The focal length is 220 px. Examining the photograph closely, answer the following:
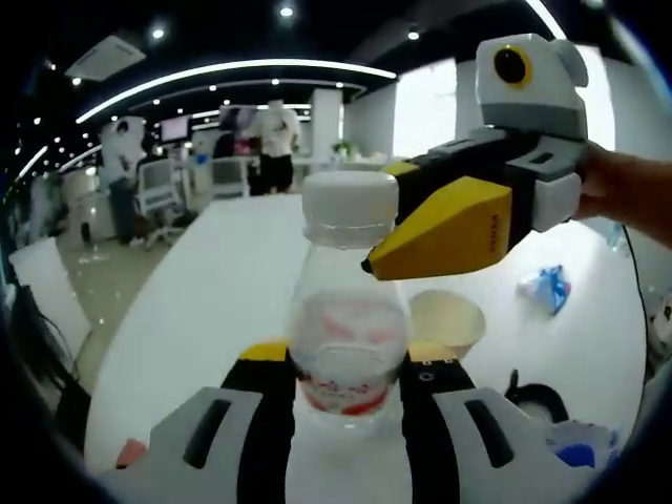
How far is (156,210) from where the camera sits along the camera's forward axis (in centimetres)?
181.7

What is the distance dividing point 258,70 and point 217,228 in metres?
4.79

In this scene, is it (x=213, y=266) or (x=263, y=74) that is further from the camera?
(x=263, y=74)

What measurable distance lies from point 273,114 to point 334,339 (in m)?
2.73

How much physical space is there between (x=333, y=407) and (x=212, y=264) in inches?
14.45

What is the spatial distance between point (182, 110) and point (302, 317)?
6457mm

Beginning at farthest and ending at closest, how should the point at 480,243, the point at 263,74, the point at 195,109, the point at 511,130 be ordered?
the point at 195,109, the point at 263,74, the point at 511,130, the point at 480,243

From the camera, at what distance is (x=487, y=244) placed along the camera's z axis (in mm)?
65

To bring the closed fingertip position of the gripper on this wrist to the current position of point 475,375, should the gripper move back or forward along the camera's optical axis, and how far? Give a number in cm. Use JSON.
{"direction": "forward", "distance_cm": 5.3}

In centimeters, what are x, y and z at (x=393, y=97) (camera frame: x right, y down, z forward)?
(102.9, -320.0, 390.5)

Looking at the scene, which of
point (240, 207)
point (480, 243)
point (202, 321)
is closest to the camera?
point (480, 243)

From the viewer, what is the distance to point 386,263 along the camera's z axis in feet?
0.22

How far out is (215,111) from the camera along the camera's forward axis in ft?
13.82

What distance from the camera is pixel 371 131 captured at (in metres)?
4.89

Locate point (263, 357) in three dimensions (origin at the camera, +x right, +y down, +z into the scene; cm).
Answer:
(-3.7, 5.0, 8.7)

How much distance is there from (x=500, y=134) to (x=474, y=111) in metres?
3.27

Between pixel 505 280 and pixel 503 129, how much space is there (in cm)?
34.6

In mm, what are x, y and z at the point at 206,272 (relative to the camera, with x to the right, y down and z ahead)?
(-242, 44, 333)

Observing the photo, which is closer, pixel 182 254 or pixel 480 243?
pixel 480 243

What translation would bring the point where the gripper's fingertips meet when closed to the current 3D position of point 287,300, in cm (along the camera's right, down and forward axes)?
(-7.6, 2.2, 16.4)

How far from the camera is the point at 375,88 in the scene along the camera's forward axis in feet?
14.28

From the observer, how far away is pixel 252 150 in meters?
2.67

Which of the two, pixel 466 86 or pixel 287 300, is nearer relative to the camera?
pixel 287 300

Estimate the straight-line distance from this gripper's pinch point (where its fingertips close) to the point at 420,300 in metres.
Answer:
0.09

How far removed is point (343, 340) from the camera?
76mm

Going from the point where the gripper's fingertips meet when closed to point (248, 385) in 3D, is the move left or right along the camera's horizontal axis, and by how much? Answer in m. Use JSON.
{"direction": "left", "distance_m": 0.033}

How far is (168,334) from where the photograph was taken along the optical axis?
0.20m
